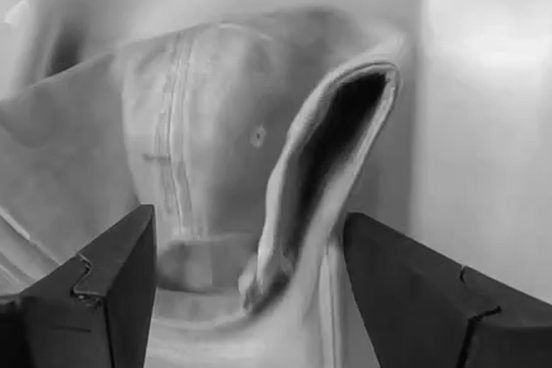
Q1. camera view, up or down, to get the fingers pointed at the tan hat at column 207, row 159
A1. Up

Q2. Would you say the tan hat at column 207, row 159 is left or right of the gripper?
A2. Left

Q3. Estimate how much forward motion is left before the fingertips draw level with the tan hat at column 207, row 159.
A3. 3.0 cm

